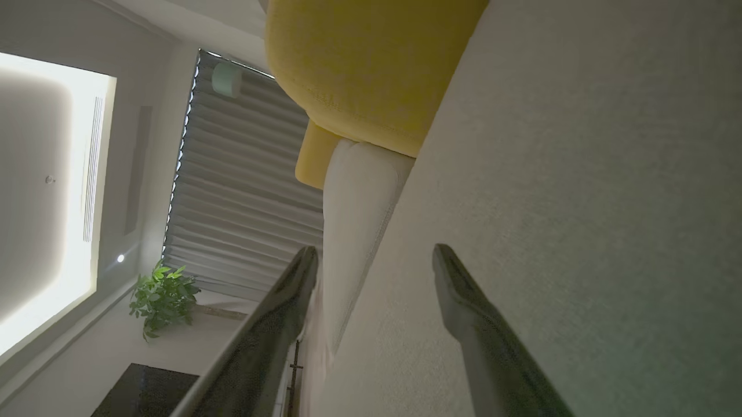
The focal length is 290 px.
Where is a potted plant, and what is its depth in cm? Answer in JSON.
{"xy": [166, 290], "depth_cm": 319.1}
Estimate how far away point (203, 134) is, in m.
3.501
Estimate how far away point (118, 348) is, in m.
2.853
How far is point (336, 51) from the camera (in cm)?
47.2
